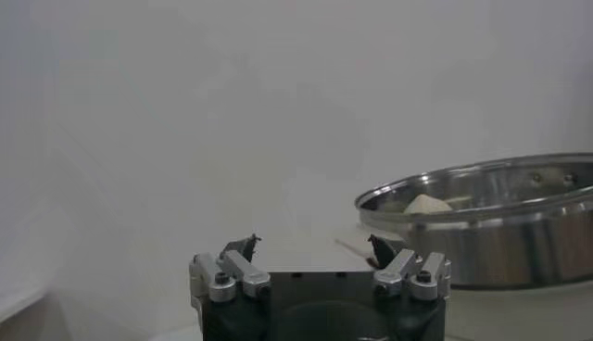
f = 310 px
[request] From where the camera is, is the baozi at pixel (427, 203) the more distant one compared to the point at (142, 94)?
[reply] no
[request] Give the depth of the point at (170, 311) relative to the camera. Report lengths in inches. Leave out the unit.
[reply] 27.0
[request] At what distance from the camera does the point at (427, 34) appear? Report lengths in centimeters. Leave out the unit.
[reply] 68.9
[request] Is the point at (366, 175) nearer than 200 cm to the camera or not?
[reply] yes
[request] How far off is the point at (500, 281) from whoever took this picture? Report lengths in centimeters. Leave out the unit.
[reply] 25.5
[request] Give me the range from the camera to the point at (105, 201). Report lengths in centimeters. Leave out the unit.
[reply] 64.7
